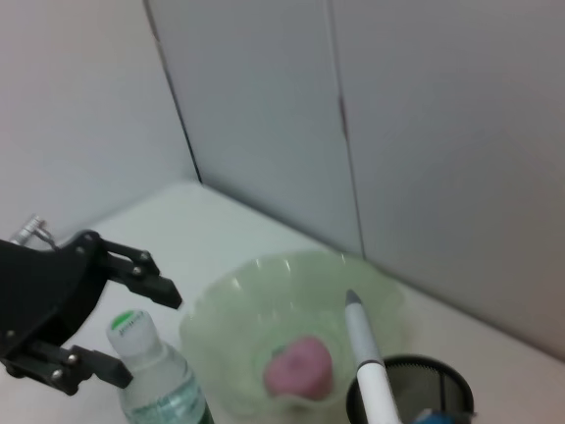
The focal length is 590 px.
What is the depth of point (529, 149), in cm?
44.4
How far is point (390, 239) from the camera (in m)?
0.64
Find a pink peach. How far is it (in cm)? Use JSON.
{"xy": [297, 366], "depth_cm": 52.5}
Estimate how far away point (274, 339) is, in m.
0.62
